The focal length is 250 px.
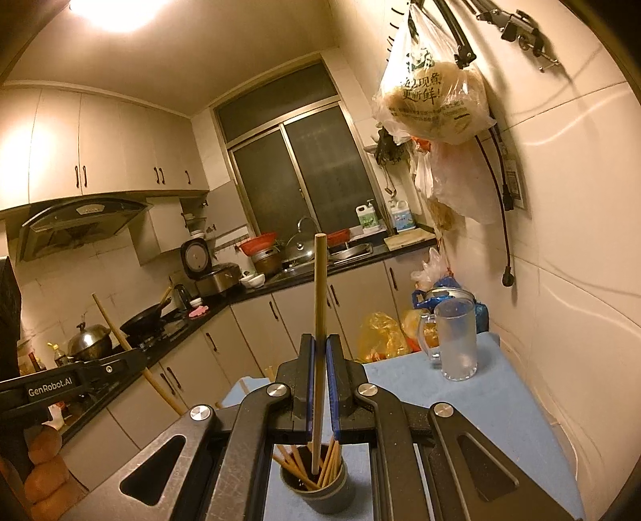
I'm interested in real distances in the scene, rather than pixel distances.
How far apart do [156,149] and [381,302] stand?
6.392ft

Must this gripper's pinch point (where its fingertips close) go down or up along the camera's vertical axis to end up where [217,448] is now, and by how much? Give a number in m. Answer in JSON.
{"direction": "down", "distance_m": 0.018}

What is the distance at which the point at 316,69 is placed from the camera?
1629 millimetres

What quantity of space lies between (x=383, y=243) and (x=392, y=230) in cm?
25.5

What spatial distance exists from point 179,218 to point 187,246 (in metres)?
0.244

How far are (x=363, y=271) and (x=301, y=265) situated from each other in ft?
2.129

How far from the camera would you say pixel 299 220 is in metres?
2.002

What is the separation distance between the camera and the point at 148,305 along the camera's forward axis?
149.9 centimetres

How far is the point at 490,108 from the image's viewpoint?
1.067 ft

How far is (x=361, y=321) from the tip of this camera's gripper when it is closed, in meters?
1.429

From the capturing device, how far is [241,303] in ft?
5.394

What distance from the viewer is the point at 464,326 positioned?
14.56 inches

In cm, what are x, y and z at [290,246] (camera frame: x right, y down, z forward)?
(-21.7, -25.8, 207.4)

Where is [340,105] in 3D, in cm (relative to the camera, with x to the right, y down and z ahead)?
(20.6, -143.9, 169.7)

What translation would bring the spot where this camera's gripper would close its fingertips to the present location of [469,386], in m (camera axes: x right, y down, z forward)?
(0.291, 0.172, 0.240)

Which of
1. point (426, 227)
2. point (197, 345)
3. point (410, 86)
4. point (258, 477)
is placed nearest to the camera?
point (258, 477)

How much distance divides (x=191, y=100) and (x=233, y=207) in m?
1.166

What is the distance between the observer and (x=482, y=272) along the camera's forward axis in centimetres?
72.6

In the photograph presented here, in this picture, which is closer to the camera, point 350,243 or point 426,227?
point 426,227

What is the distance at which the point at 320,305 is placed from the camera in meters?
0.114

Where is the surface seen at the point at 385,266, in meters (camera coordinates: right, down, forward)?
(0.398, -0.060, 1.386)

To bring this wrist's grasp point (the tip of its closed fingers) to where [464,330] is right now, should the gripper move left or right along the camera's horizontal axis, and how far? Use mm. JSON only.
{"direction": "right", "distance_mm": 260}

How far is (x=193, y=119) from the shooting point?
184.7 centimetres

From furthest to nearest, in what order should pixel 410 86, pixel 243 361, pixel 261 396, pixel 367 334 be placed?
pixel 243 361, pixel 367 334, pixel 410 86, pixel 261 396

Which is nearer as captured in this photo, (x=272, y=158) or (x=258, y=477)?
(x=258, y=477)

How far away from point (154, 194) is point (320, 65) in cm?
179.0

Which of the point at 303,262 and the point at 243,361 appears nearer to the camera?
the point at 243,361
